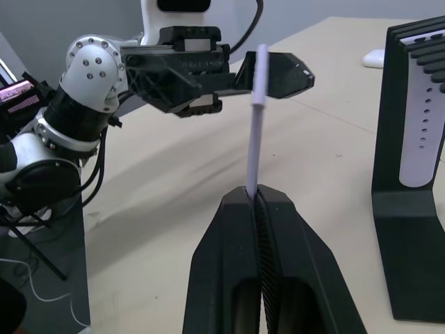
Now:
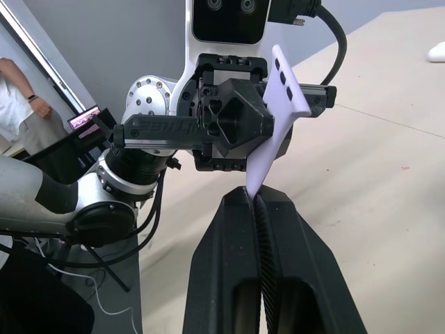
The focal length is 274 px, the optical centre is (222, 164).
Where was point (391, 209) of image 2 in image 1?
[325, 189]
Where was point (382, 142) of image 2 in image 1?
[321, 133]
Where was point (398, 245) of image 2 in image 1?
[328, 219]
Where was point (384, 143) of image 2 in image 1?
[322, 134]
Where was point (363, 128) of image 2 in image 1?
[306, 119]
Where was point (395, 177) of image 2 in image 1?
[330, 163]
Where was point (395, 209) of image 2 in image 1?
[328, 189]
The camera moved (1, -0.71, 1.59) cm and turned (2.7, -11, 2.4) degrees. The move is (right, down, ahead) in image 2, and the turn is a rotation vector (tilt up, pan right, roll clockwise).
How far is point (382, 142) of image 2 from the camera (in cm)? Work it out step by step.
In image 1: (321, 133)
Lens distortion: small
Without the rotation = (321, 133) rotated by (-2.7, 11, -2.4) degrees = (384, 138)
Disparity in y = 138 − 142 = -4 px, too small to triangulate
Depth by eye ≈ 35.2 cm
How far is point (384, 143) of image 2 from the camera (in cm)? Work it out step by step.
In image 1: (322, 134)
Lens distortion: small
Without the rotation = (322, 134) rotated by (-2.7, 11, -2.4) degrees = (385, 139)
Disparity in y = 139 − 143 = -4 px, too small to triangulate
Depth by eye ≈ 34.9 cm
